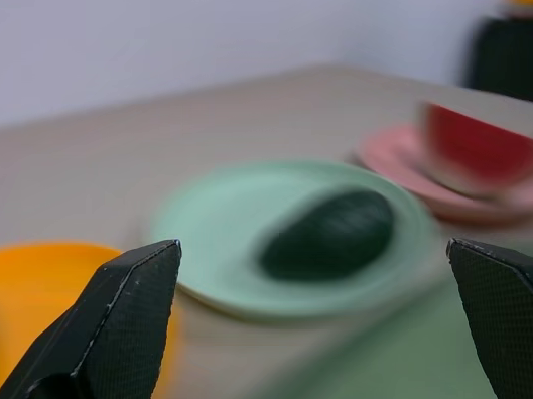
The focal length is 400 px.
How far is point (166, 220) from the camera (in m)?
0.306
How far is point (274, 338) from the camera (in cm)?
21.3
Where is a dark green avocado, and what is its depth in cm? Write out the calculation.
Position in the image: (345, 232)
Opposite edges: (275, 279), (388, 203)
Size in pixels = √((388 - 275)² + (279 - 203)²) = 136 px
Physical size ≈ 8.7 cm
Depth = focal length · physical size / size in pixels = 400 · 8.7 / 136 = 25.6 cm
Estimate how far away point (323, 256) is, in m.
0.239
